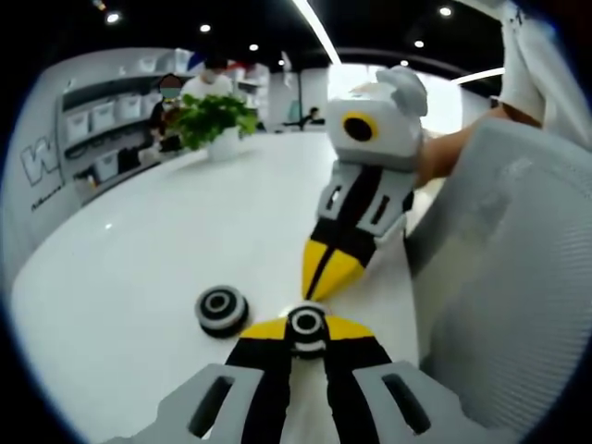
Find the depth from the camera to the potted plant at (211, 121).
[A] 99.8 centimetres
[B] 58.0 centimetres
[B] 58.0 centimetres
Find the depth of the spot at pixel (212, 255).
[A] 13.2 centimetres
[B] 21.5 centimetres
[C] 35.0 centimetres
[B] 21.5 centimetres
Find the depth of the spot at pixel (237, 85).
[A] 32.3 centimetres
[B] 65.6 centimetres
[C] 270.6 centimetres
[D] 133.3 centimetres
[C] 270.6 centimetres
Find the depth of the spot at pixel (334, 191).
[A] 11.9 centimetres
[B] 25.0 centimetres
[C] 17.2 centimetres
[C] 17.2 centimetres
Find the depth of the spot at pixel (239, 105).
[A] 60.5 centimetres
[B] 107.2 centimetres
[A] 60.5 centimetres
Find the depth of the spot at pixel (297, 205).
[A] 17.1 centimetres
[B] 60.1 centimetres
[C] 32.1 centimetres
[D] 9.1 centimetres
[C] 32.1 centimetres
